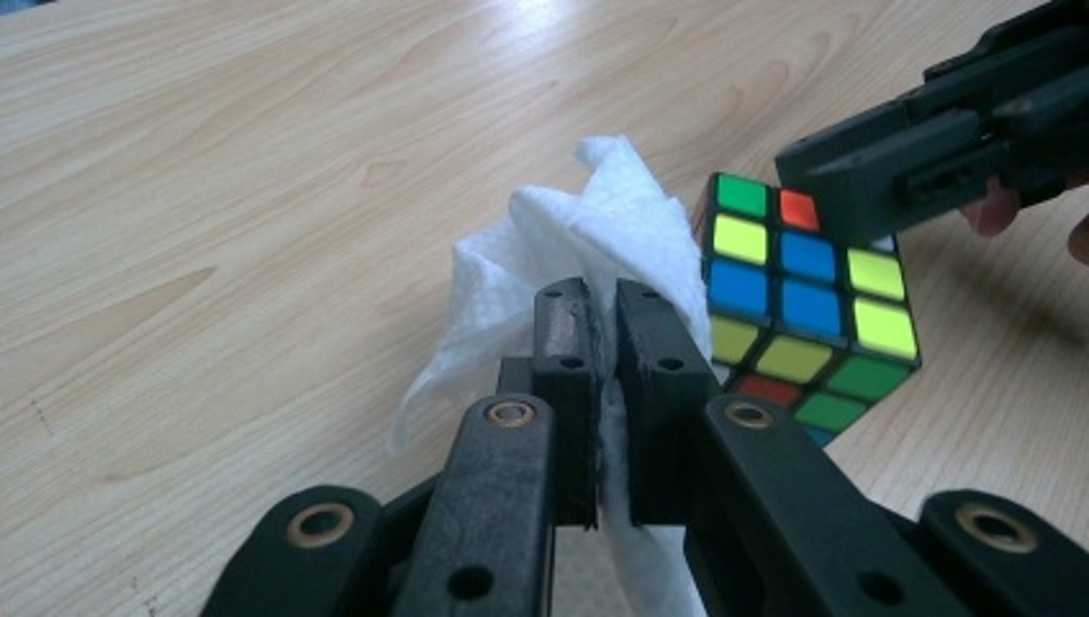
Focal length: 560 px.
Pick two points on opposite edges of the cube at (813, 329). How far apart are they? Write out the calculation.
Physical span ≈ 7.3 cm
Endpoints: (800, 193), (825, 443)
Span in the image = √((825 - 800)² + (443 - 193)²) = 251 px
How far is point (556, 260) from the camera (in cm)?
12.1
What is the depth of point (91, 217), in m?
0.204
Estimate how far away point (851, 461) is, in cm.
18.1
